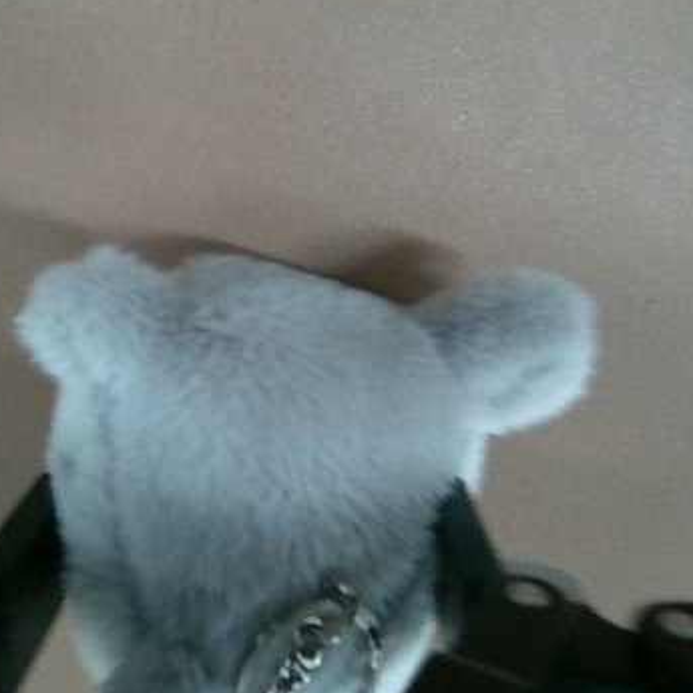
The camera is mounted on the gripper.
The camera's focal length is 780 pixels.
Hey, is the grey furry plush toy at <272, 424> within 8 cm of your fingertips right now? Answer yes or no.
yes
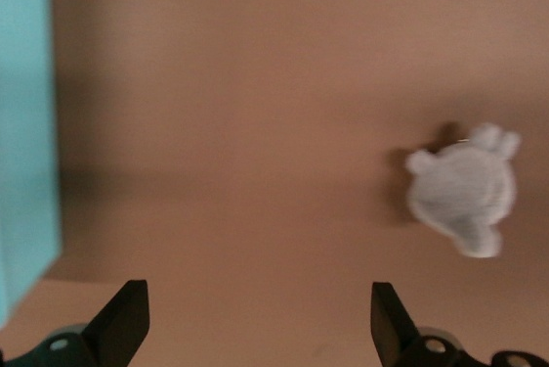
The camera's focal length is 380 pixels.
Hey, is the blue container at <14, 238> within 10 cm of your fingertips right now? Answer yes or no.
no
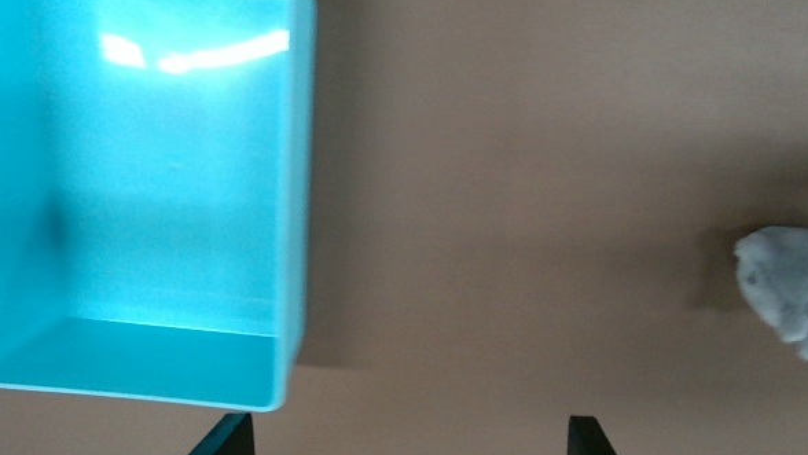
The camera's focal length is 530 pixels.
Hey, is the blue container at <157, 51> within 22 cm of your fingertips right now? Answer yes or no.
no
